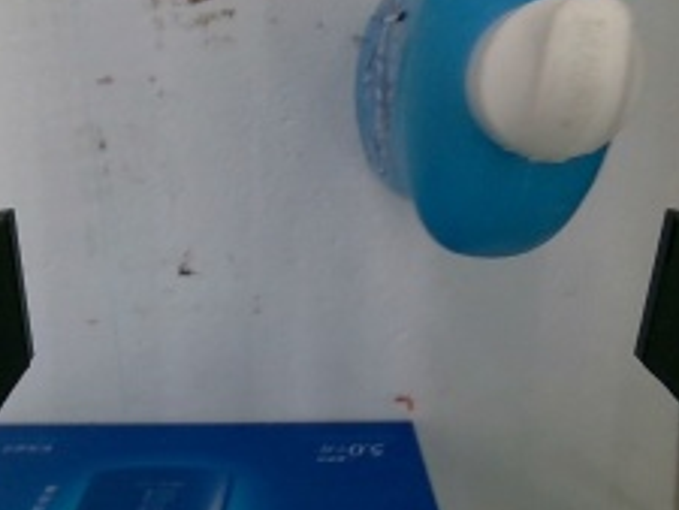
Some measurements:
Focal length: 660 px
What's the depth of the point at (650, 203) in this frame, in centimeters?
~33.9 centimeters
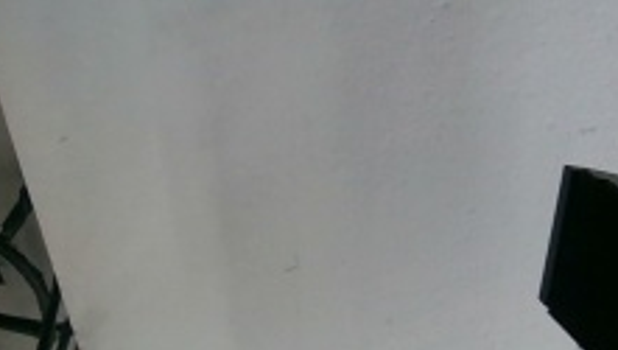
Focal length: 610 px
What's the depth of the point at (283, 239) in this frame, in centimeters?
~26.6 centimeters
